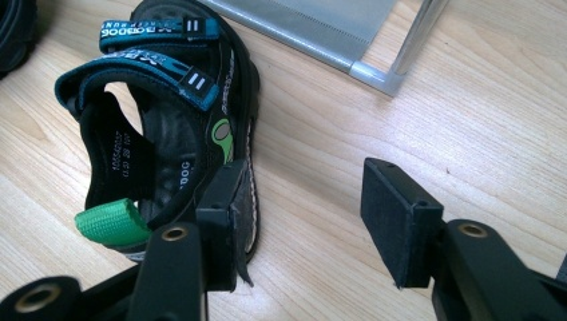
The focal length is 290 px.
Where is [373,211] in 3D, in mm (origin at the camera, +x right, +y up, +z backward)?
(29, -17, -93)

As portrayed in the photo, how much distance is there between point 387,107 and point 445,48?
6.3 cm

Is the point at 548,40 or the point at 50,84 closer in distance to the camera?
the point at 548,40

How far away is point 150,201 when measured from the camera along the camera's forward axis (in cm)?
16.9

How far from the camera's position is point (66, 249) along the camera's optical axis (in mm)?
198

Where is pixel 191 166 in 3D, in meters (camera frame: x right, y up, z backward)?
(-0.054, -0.004, -0.174)

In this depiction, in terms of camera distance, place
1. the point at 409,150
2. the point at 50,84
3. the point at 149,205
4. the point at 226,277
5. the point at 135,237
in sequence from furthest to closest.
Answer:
the point at 50,84
the point at 409,150
the point at 149,205
the point at 135,237
the point at 226,277

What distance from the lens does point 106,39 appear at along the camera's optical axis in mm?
157

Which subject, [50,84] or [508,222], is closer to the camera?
[508,222]

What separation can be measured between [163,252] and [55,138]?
0.220m

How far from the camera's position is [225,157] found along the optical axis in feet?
0.503

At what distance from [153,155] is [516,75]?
0.805 ft

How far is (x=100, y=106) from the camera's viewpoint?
14.0 cm

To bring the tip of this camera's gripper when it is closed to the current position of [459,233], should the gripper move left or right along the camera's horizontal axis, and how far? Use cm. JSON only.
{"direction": "right", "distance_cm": 3.2}

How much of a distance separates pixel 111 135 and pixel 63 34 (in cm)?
16.7

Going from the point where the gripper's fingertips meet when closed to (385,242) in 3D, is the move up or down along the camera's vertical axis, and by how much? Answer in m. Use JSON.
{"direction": "down", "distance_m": 0.018}

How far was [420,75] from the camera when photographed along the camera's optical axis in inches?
7.99

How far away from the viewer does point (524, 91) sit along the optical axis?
0.633ft

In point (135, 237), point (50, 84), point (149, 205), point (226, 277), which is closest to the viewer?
point (226, 277)

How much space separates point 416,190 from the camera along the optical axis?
7.8 cm

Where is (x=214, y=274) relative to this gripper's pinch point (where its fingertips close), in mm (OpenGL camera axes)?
(-26, -23, 39)

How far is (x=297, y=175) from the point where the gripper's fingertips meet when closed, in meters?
0.082

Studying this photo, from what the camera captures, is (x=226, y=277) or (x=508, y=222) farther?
(x=508, y=222)

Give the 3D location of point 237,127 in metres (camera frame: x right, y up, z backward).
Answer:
(-0.028, 0.020, -0.178)

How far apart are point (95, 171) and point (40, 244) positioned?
11.7 centimetres

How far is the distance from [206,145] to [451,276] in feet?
0.356

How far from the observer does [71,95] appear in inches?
5.27
